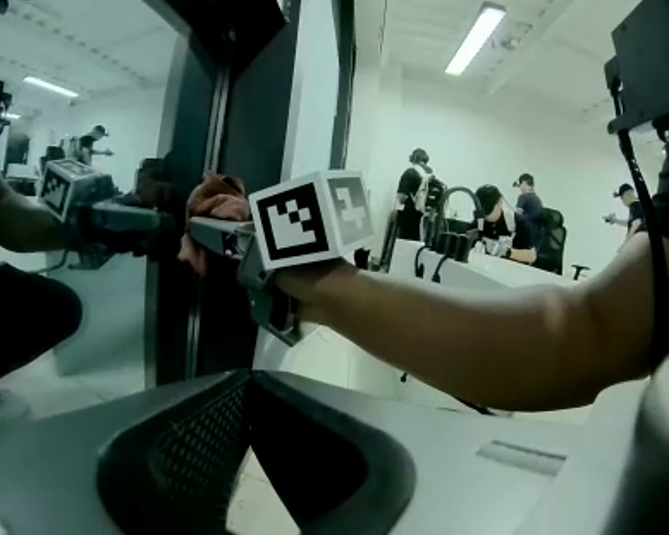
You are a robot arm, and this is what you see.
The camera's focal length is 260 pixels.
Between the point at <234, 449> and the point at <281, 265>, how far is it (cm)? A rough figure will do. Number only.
13
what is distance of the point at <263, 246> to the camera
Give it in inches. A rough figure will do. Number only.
8
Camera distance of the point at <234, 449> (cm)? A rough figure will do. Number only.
9
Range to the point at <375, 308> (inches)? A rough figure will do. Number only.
9
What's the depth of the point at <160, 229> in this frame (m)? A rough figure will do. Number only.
0.29
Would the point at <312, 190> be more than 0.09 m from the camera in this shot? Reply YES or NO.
YES
